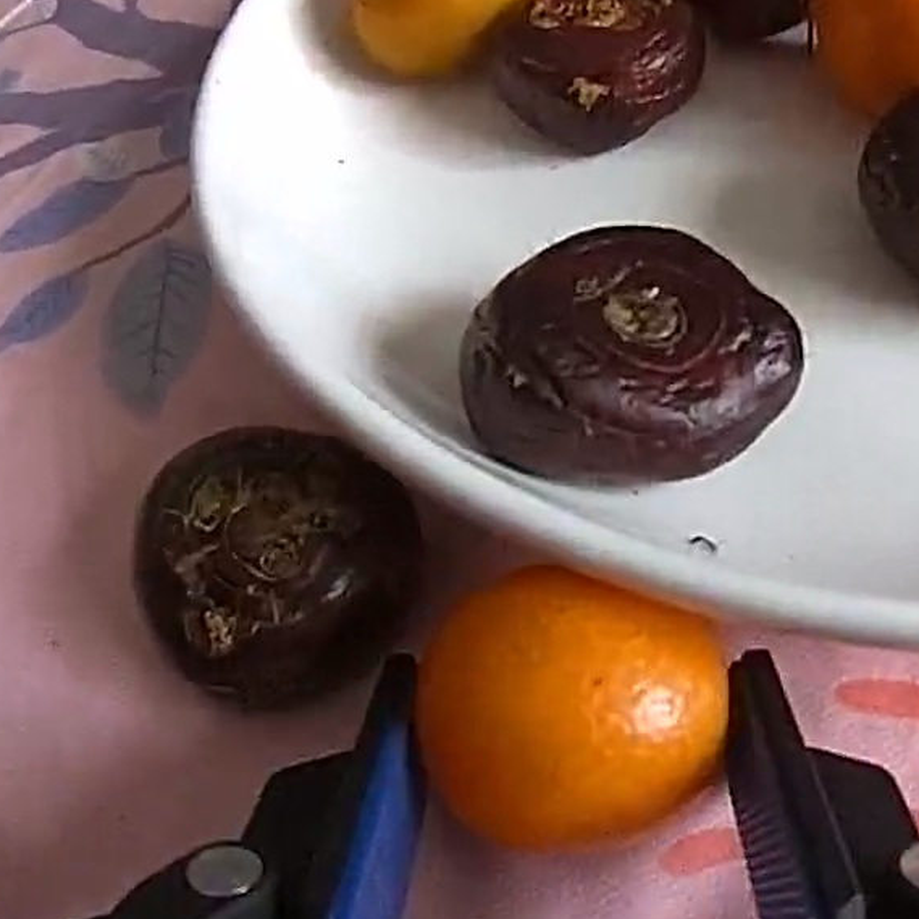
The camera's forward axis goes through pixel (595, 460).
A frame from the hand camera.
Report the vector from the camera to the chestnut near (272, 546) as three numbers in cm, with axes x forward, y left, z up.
(12.6, 4.1, -1.5)
